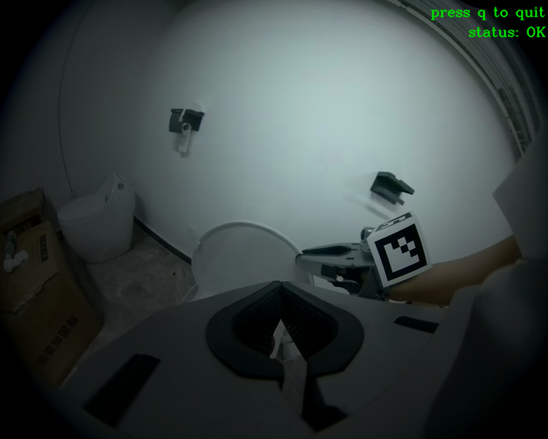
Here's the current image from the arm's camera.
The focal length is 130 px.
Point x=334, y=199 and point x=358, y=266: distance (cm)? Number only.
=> 48.4
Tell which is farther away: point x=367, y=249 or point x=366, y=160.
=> point x=366, y=160
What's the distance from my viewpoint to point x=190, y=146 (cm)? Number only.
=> 62.7
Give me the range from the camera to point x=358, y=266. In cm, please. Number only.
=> 14.5
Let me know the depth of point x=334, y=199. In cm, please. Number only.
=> 57.5
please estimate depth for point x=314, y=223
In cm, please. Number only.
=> 63.3
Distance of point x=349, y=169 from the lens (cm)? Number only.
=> 51.8
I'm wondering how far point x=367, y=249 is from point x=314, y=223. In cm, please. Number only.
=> 47.9
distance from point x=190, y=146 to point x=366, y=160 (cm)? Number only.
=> 94.5
